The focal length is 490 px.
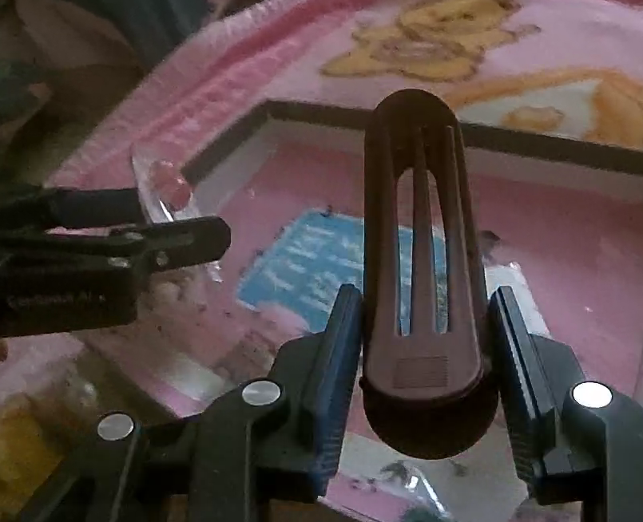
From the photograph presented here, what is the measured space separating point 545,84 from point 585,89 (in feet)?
0.113

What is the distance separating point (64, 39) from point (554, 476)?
26.42 inches

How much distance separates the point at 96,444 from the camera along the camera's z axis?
0.236 feet

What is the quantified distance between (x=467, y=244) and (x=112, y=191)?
7.44 inches

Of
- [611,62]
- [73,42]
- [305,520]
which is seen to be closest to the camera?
[305,520]

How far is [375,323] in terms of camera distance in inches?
4.20

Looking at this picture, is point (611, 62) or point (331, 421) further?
point (611, 62)

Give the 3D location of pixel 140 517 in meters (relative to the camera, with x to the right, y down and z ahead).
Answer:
(-0.030, 0.040, 0.065)

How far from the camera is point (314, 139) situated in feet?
1.189

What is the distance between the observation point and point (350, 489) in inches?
7.58

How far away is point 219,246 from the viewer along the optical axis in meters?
0.201

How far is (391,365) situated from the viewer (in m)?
0.097

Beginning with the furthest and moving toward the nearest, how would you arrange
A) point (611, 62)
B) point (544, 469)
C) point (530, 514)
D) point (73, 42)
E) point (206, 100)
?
point (73, 42), point (206, 100), point (611, 62), point (530, 514), point (544, 469)

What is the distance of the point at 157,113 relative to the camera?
50.2cm

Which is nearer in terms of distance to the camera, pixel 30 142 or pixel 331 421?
pixel 331 421

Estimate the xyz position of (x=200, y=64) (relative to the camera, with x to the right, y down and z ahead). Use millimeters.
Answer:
(-151, -222, 532)

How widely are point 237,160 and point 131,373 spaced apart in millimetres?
191

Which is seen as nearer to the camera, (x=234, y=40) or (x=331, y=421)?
(x=331, y=421)

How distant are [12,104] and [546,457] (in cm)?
61.3

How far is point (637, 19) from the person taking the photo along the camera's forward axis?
0.387 m

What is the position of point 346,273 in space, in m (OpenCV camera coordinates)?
(0.014, 0.007, 0.272)

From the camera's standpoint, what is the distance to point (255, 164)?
372mm

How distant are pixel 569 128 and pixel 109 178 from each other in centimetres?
40.5
